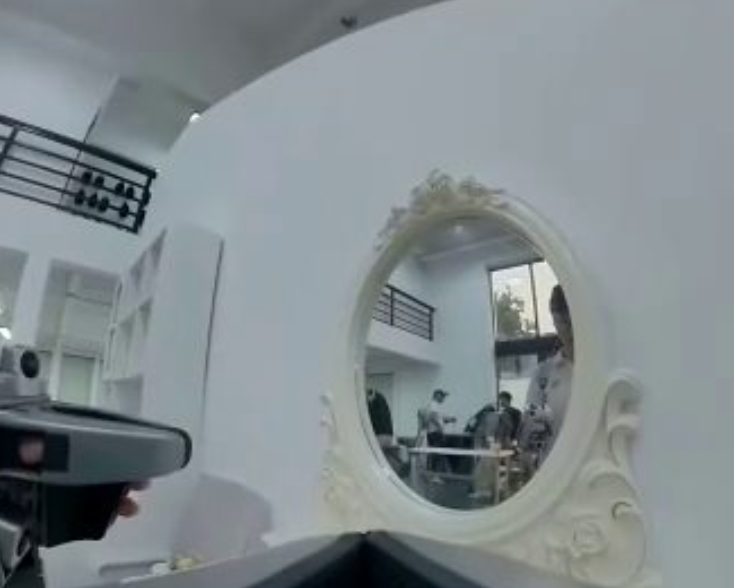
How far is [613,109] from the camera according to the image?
1.752 feet

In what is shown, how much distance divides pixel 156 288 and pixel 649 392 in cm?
147.2

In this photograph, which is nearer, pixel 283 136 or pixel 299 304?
pixel 299 304

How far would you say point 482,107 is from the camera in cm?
71.9

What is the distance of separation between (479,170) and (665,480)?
61.5cm

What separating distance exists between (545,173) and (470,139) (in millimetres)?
197

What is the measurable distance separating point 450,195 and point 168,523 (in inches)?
54.93

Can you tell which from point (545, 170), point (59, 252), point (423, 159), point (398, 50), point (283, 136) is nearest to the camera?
point (545, 170)

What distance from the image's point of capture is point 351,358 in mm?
742

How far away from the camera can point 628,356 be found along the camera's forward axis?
41.2cm

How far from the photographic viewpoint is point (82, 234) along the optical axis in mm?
2476

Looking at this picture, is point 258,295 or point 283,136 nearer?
point 258,295

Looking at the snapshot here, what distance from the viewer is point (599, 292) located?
1.528ft

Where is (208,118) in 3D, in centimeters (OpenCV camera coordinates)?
(-117.4, -137.3, 242.7)

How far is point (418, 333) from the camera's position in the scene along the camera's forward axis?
0.684 metres

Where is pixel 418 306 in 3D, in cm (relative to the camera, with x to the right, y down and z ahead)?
(10.6, 2.4, 69.9)

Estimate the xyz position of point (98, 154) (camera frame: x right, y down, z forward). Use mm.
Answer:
(-2726, -1566, 2993)

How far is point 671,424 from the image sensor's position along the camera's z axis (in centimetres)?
34.8

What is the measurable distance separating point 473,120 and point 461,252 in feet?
1.023

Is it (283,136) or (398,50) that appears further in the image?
(283,136)

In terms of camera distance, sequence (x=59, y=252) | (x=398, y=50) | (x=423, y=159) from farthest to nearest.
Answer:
1. (x=59, y=252)
2. (x=398, y=50)
3. (x=423, y=159)

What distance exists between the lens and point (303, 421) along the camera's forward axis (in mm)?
798

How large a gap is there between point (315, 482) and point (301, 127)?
3.983 ft
